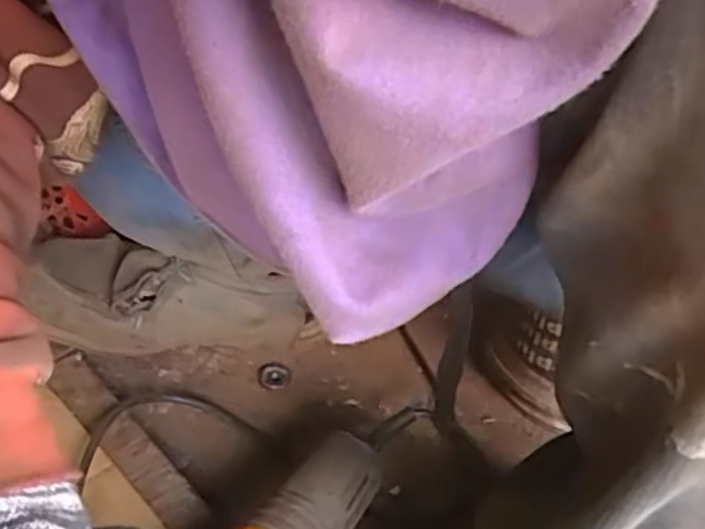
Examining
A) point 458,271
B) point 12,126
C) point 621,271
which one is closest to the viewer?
point 621,271

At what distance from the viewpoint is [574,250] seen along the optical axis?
0.221 m

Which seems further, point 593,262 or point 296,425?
point 296,425

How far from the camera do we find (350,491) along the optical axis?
18.85 inches

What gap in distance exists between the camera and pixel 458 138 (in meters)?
0.166

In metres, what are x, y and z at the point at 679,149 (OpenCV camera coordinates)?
(0.066, -0.023, 0.150)

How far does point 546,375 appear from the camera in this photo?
60.9 centimetres

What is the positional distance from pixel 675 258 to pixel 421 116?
6.3 cm

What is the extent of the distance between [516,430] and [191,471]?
0.888ft

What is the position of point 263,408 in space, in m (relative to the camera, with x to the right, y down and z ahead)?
(-0.075, 0.122, 0.629)

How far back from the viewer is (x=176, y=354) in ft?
2.194

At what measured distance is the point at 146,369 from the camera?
0.656 m

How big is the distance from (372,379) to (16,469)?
0.394m

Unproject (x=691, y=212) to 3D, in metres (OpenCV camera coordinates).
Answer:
(0.069, -0.011, 0.152)

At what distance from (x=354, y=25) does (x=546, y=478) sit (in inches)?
12.15

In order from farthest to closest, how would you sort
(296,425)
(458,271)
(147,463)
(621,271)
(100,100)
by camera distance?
1. (296,425)
2. (147,463)
3. (100,100)
4. (458,271)
5. (621,271)

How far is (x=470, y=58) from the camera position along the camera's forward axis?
0.535 feet

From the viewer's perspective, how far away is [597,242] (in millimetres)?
202

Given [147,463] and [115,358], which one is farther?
[115,358]

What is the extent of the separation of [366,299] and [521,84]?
8.6 cm

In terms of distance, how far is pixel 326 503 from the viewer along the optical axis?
1.521ft

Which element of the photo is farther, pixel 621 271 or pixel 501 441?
pixel 501 441

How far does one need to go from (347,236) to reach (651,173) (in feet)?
0.316
